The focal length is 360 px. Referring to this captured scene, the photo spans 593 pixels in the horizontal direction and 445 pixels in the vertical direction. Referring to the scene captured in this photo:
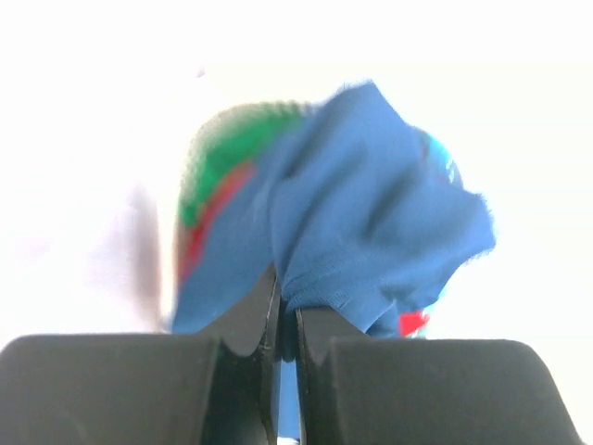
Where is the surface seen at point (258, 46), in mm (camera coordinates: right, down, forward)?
(-28, -166, 336)

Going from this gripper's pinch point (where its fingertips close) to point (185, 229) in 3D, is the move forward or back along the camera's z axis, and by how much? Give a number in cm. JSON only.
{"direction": "forward", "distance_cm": 17.2}

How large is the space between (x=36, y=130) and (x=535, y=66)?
0.47 metres

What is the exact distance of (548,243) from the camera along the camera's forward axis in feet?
1.22

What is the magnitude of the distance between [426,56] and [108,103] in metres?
0.30

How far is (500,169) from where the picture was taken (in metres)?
0.35

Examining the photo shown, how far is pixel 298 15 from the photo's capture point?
12.69 inches

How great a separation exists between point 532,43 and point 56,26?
0.44 metres

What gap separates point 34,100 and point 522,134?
0.48 metres

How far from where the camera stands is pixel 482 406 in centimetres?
2.9

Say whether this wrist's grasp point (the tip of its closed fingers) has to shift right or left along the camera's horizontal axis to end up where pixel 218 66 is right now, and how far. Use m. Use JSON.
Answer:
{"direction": "left", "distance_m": 0.066}

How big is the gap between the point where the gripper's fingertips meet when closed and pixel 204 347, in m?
0.12

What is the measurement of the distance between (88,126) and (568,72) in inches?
17.35

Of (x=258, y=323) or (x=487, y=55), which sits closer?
(x=258, y=323)

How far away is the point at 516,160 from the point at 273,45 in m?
0.26

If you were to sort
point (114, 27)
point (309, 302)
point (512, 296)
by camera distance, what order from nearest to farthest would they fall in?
point (309, 302)
point (114, 27)
point (512, 296)

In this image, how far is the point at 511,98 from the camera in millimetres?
328

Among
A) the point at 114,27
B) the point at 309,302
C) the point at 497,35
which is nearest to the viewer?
the point at 309,302

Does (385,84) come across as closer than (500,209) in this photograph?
Yes

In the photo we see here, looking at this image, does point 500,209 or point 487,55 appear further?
point 500,209

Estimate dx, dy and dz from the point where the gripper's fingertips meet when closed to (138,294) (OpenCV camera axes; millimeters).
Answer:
(-130, 42, 165)

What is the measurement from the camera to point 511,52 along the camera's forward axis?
31.5 cm

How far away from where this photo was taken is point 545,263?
378mm

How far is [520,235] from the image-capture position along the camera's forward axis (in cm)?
37.1

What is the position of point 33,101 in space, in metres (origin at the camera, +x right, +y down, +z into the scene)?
(-0.257, -0.125, 0.361)

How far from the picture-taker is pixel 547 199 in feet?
1.17

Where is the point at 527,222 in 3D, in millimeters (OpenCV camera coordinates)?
(242, -4, 365)
